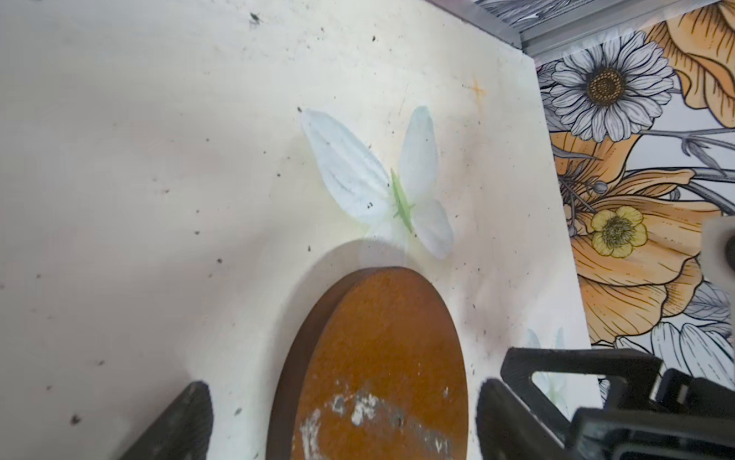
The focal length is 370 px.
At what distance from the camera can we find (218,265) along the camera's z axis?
10.8 centimetres

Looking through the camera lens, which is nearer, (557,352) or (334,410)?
(334,410)

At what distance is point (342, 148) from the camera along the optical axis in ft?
0.51

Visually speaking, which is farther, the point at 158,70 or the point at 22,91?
the point at 158,70

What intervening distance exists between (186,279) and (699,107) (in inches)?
21.20

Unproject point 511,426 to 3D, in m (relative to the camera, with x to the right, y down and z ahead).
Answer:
(0.029, 0.038, 0.083)

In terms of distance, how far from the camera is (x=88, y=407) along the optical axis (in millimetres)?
82

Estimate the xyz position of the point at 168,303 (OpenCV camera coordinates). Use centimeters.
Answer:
(-5.2, 1.7, 9.6)

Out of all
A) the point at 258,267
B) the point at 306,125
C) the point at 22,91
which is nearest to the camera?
the point at 22,91

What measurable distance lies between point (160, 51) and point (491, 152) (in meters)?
0.25

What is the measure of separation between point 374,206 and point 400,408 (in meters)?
0.08

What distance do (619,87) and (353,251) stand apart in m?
0.46

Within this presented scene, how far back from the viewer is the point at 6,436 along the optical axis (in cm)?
7.1

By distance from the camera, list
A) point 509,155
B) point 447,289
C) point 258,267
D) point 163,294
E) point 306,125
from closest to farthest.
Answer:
point 163,294
point 258,267
point 306,125
point 447,289
point 509,155

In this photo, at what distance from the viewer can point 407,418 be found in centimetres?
15.3

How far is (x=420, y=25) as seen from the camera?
222 mm

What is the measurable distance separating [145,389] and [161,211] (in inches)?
1.61

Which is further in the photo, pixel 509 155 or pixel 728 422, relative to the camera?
pixel 509 155

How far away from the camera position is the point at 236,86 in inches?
4.61

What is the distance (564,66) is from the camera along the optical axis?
1.585ft

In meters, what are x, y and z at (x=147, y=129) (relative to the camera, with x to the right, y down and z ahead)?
(-0.059, -0.025, 0.095)

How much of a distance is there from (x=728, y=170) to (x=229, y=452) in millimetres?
537

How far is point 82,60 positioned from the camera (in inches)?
3.28
